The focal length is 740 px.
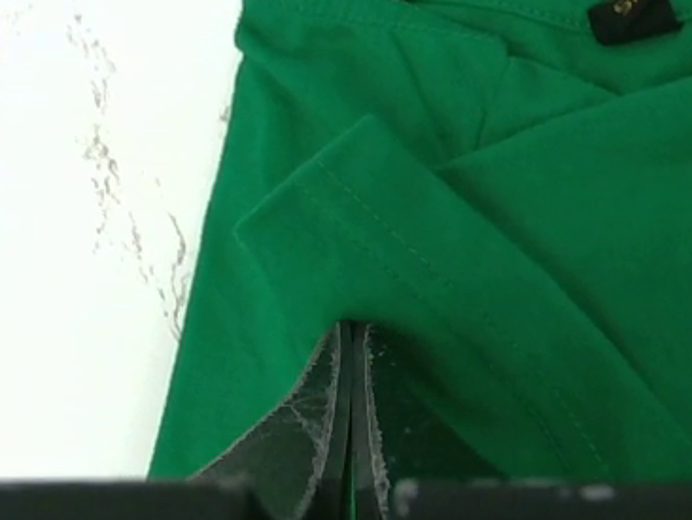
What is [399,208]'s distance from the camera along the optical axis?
14.9 centimetres

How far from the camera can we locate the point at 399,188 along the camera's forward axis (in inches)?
5.88

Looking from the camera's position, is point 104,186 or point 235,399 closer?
point 235,399

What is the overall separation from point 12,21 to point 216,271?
140mm

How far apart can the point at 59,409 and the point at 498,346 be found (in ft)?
0.44

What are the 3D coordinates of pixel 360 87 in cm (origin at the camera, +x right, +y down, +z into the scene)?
(0.3, -3.9, 16.9)

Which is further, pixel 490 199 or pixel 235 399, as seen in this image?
pixel 235 399

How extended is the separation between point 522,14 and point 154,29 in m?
0.12

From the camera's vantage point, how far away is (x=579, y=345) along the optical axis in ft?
0.45

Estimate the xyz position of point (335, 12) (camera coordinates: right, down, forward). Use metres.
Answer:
(-0.002, -0.059, 0.175)

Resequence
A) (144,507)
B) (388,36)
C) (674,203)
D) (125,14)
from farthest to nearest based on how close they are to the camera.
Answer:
(125,14) → (388,36) → (674,203) → (144,507)

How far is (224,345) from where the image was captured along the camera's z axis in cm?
18.4

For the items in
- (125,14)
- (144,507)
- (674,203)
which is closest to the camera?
(144,507)

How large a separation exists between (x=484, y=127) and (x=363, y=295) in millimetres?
44

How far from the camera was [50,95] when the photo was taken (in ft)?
0.79

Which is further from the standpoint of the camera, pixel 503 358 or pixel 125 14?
pixel 125 14

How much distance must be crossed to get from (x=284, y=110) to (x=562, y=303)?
0.269ft

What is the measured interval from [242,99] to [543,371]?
0.336 ft

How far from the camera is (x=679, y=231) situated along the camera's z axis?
13.5 centimetres

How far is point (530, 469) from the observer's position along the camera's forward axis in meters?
0.14

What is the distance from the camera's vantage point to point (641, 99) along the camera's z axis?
0.455 feet

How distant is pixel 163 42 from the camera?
223mm

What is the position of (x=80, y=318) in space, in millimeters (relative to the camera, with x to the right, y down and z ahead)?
(-77, 17, 216)
